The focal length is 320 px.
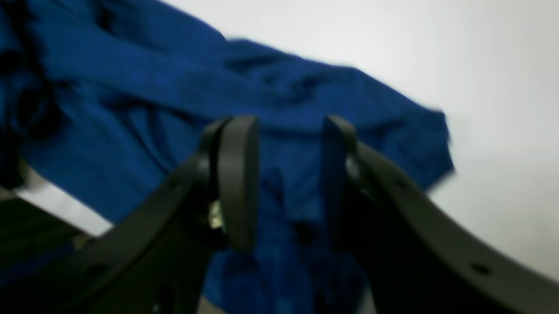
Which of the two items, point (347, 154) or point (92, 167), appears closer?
point (347, 154)

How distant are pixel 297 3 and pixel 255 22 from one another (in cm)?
2.9

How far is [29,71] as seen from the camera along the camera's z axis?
0.210m

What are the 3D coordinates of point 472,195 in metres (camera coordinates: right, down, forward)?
(0.121, 0.024, 0.189)

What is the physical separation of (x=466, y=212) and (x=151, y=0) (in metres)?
0.242

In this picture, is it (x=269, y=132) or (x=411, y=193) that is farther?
(x=269, y=132)

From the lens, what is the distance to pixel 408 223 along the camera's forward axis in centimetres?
6.6

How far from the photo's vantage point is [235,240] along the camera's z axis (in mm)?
93

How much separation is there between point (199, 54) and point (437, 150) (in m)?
0.160

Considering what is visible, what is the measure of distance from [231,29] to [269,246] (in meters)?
0.140

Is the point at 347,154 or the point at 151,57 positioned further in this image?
the point at 151,57

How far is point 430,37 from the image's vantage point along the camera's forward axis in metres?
0.186

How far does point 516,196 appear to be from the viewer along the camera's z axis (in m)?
0.184

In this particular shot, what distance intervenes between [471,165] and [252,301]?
0.162 m

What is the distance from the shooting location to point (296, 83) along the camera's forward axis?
0.195 meters

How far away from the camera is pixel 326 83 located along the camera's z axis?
7.59 inches

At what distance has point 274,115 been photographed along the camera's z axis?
0.195 metres

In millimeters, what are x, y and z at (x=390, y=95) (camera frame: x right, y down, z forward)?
(67, -37, 186)

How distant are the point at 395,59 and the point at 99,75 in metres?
0.177

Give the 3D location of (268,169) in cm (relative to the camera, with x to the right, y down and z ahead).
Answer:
(-0.6, 0.8, 20.1)

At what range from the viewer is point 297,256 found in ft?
0.640
